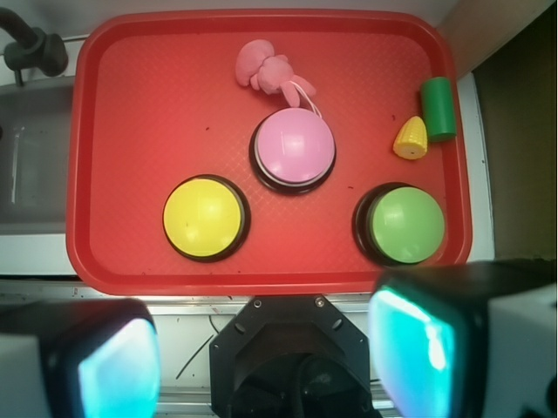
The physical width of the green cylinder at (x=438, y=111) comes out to 0.030 m.
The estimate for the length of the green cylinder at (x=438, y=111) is 0.066 m.
